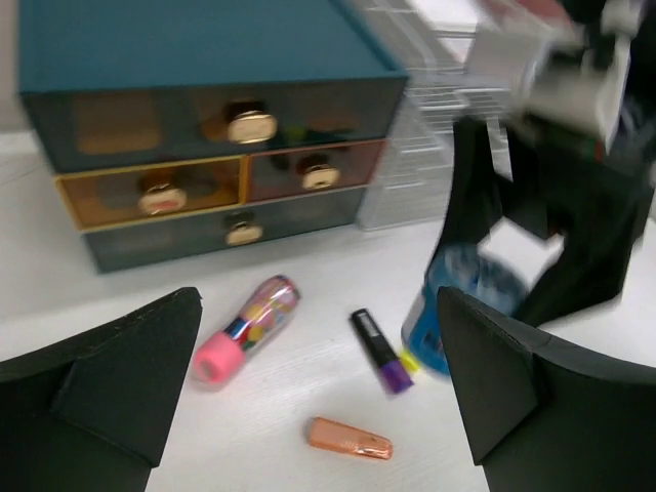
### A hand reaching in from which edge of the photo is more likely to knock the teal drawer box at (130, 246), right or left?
left

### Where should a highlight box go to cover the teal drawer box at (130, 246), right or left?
left

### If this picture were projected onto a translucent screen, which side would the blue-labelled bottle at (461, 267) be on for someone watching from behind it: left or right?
left

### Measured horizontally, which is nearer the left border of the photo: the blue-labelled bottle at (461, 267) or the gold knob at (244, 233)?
the gold knob

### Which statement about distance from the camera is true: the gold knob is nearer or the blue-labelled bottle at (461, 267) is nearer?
the blue-labelled bottle is nearer

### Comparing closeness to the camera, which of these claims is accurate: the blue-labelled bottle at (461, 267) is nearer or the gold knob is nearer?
the blue-labelled bottle is nearer

